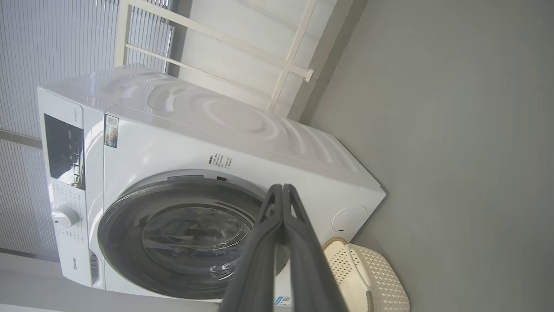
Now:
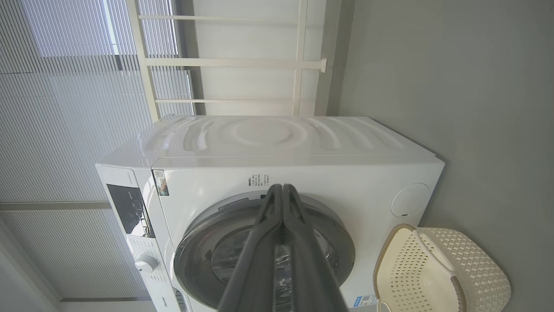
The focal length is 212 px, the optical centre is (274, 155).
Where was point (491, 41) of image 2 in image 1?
[453, 105]
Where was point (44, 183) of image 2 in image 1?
out of view
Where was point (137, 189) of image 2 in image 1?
[81, 130]
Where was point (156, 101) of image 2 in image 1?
[127, 46]
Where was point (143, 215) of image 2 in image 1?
[79, 161]
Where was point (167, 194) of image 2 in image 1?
[114, 146]
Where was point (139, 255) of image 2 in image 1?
[59, 204]
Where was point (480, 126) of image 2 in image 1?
[423, 171]
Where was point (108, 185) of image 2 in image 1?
[45, 116]
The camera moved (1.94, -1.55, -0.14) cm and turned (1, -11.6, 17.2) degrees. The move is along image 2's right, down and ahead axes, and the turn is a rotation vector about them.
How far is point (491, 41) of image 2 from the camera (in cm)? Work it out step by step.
Match in image 1: (453, 105)
Lens distortion: too large to triangulate
Depth ≈ 37.6 cm
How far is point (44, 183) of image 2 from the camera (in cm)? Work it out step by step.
Match in image 1: out of view, so can't triangulate
Depth ≈ 129.7 cm
